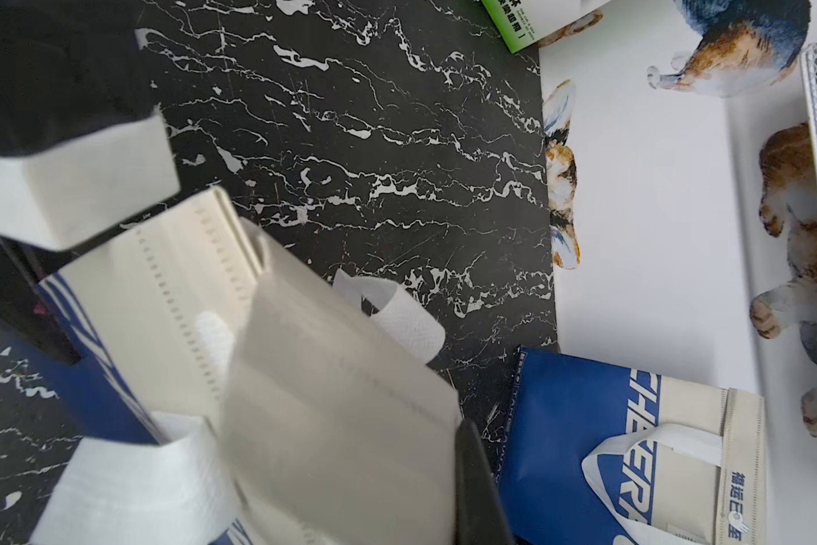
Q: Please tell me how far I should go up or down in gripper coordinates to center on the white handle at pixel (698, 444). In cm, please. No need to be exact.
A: down 26
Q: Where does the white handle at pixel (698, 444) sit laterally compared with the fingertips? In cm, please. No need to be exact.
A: right 23
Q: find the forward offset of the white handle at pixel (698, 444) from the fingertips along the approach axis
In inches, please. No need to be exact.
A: 7
